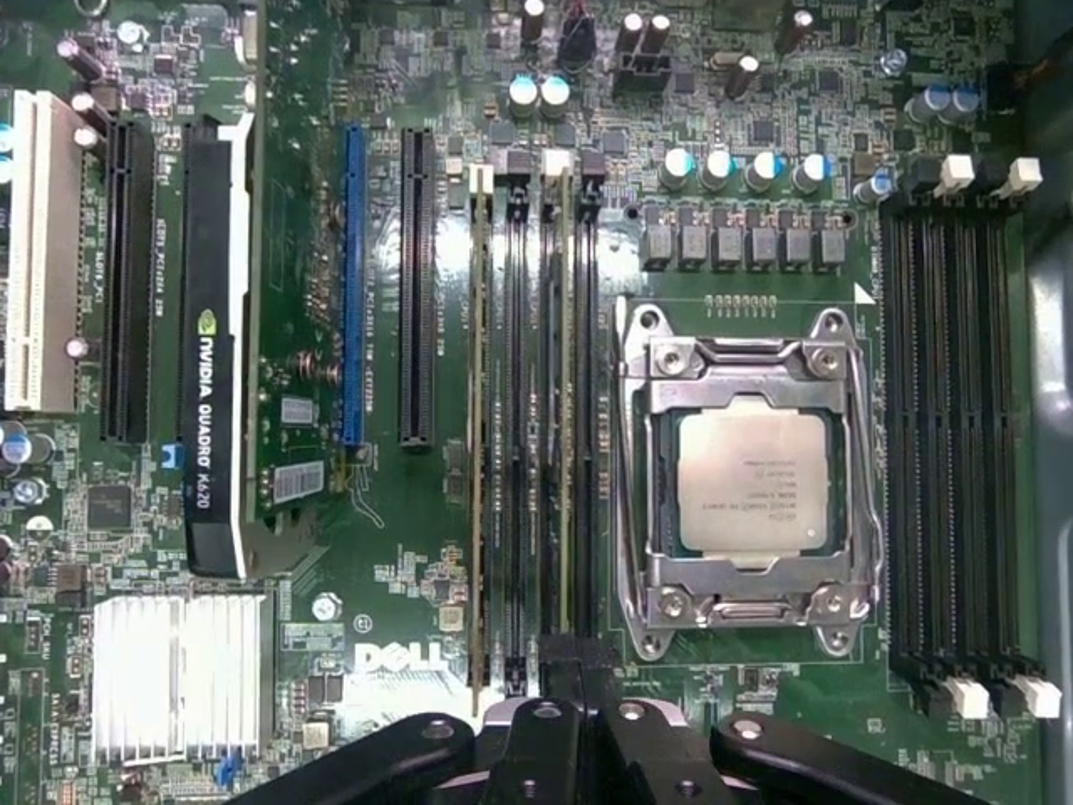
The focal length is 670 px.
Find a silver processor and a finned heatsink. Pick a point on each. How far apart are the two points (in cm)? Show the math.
Silver processor: at (755, 477), depth ≈ 18.8 cm
Finned heatsink: at (176, 671), depth ≈ 17.5 cm
Offset in the image plane ≈ 16.6 cm
Depth offset = 18.8 - 17.5 = 1.3 cm
Distance = √(offset in the image plane² + depth offset²) = √(16.6² + 1.3²) = 16.7 cm
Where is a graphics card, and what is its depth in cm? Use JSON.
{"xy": [218, 336], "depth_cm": 12.2}
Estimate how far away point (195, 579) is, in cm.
18.6
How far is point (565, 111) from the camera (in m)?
0.198
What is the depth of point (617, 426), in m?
0.193
